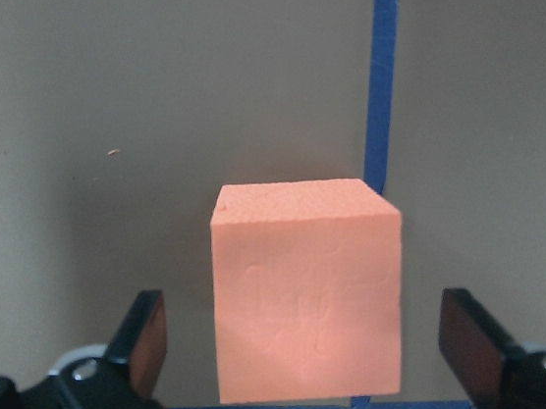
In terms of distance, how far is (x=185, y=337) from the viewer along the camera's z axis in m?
0.214

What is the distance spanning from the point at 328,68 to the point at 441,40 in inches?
1.87

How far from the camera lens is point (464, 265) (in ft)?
0.693

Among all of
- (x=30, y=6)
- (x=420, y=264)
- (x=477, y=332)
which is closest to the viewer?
(x=477, y=332)

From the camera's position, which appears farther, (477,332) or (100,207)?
(100,207)

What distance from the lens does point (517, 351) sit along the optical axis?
110 mm

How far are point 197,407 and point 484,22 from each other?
21.5 cm

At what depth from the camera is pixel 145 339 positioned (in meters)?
0.125

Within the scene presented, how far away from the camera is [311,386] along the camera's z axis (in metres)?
0.152

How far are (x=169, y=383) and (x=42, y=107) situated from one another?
0.450 feet

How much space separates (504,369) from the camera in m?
0.108

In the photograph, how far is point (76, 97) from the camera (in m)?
0.186

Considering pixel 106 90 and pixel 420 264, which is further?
pixel 420 264

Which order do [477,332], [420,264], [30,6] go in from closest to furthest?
[477,332], [30,6], [420,264]

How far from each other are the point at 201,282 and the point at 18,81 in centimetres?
11.4

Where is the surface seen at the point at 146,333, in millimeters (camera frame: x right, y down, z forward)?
(-34, 35, 126)

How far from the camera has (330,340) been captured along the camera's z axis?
149mm

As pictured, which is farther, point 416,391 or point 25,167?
point 416,391

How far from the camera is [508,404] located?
82 millimetres

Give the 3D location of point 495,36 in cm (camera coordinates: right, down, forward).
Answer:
(9.2, -6.9, 18.8)

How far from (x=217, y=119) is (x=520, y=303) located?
0.538ft

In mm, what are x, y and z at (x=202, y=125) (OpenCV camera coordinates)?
(-29, -33, 191)

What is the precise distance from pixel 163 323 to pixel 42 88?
4.35 inches
